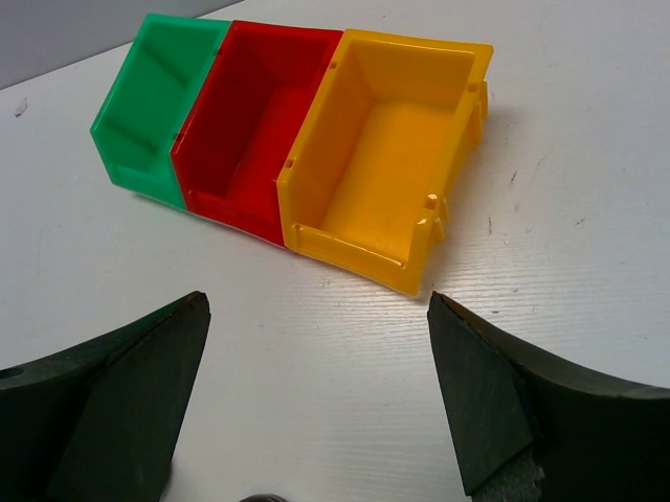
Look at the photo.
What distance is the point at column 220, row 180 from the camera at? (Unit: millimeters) Approx. 415 millimeters.
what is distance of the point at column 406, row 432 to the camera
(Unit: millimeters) Approx. 310 millimeters.
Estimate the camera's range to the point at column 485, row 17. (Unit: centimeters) Approx. 38 centimeters.
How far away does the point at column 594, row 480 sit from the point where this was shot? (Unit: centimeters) Approx. 6 centimeters.
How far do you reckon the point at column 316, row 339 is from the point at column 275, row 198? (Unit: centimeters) Approx. 13 centimeters.
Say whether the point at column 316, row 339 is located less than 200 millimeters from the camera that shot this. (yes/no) No.
